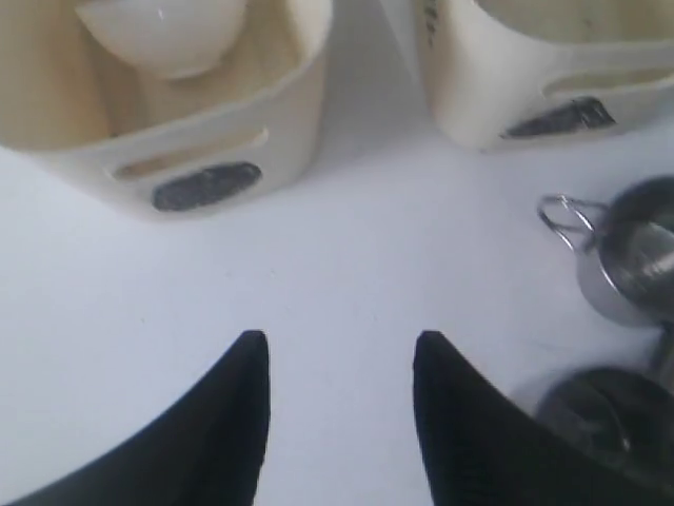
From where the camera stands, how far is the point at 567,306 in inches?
13.61

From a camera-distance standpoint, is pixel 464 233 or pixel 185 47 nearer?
pixel 185 47

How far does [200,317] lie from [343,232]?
0.371ft

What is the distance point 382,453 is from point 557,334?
13.6 cm

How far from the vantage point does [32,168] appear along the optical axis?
1.256 feet

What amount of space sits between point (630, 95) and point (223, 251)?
0.268m

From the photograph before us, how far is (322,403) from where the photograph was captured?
33.0 cm

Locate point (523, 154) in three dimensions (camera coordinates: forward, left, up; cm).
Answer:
(37.7, -13.6, 5.4)

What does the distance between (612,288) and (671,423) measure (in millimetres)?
86

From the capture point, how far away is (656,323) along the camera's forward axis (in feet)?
1.114

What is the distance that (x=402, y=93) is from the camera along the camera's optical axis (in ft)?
1.293

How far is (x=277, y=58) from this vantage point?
0.400 m

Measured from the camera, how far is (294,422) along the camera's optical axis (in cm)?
32.7

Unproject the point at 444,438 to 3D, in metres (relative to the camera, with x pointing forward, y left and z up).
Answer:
(0.092, -0.019, -0.037)

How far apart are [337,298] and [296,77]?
6.48 inches

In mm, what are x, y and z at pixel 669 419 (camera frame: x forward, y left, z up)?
(314, -200, -114)

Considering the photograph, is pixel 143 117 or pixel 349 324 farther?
pixel 143 117

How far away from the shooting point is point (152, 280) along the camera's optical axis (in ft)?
1.168

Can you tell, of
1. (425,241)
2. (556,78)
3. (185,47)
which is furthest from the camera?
(425,241)

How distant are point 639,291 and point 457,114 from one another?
0.548 feet

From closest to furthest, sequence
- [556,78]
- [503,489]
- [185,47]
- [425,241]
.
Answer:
[503,489]
[556,78]
[185,47]
[425,241]

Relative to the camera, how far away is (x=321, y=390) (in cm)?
33.2

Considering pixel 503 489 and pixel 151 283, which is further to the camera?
pixel 151 283
